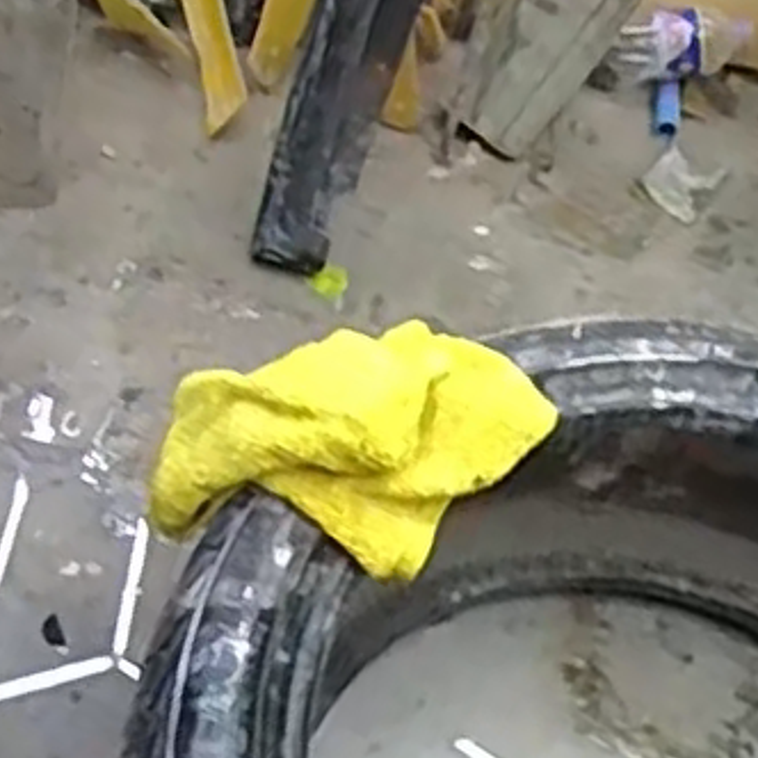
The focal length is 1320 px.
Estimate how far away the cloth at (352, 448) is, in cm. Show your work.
Edge pixels: (167, 425), (557, 423)
Actual size ≈ 22.8 cm
Apparent size = √((557 − 167)² + (425 − 423)²) = 390 px
Distance = focal length × actual size ÷ apparent size = 1320 × 22.8 ÷ 390 = 77.2 cm
